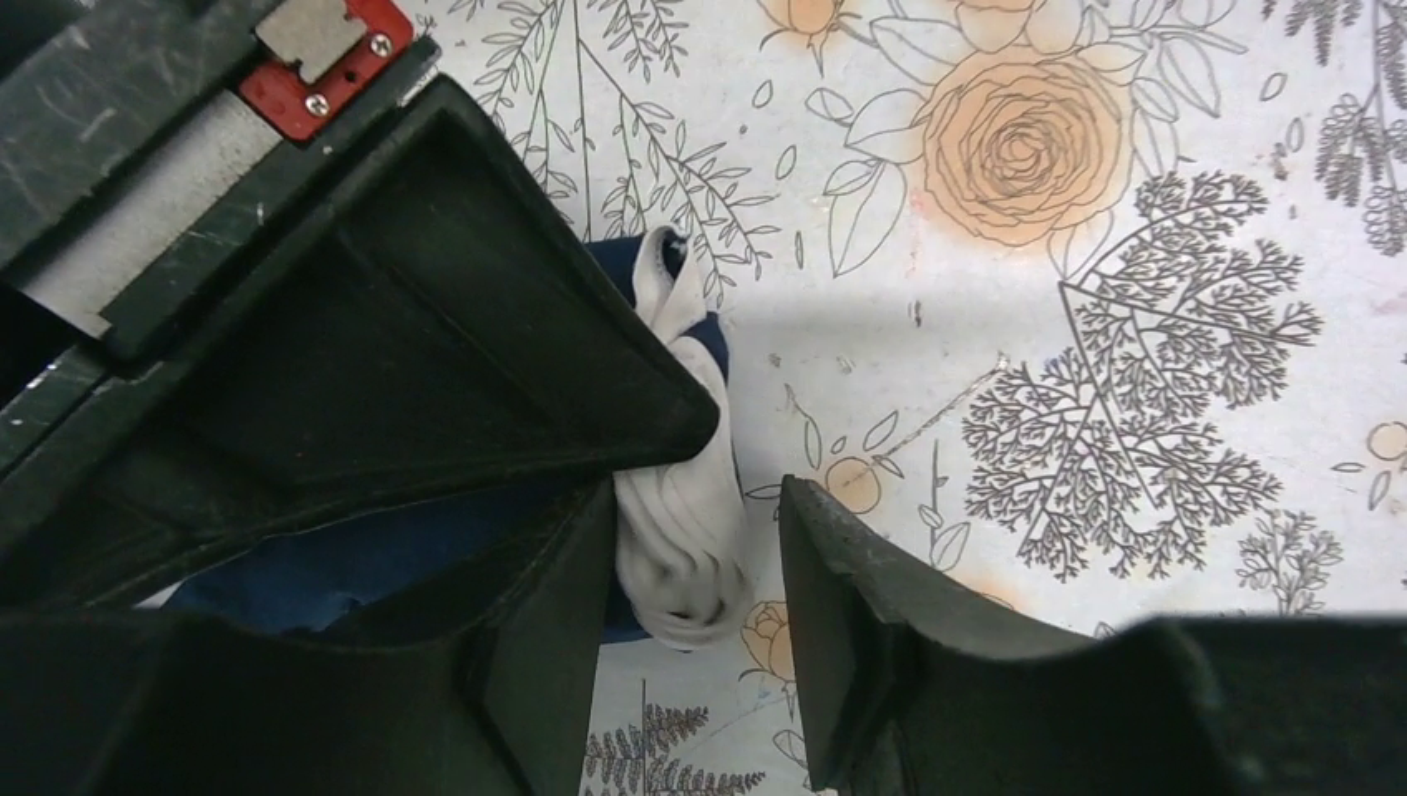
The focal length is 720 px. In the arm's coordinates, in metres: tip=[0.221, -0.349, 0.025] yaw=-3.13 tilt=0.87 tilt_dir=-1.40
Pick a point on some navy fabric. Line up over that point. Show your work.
Navy fabric: at (314, 572)
Where the gripper would land: (696, 495)
Offset right in the picture ~ -0.084 m
Offset up in the picture ~ -0.018 m
Picture right, in the arm's axes = (cos(yaw), sin(yaw)) = (cos(-3.13), sin(-3.13)) = (-1.000, -0.012)
Picture up, in the arm's axes = (-sin(yaw), cos(yaw)) = (0.012, -1.000)
Move = offset right * picture right + offset up * picture up = -0.084 * (-1.000, -0.012) + (-0.018) * (0.012, -1.000) = (0.084, 0.019) m
New position = tip + move = (0.221, -0.349) + (0.084, 0.019) = (0.305, -0.330) m
Length of the move = sqrt(0.084**2 + 0.019**2) = 0.086 m
Already lined up (within 0.02 m)? 0.086 >= 0.02, so no
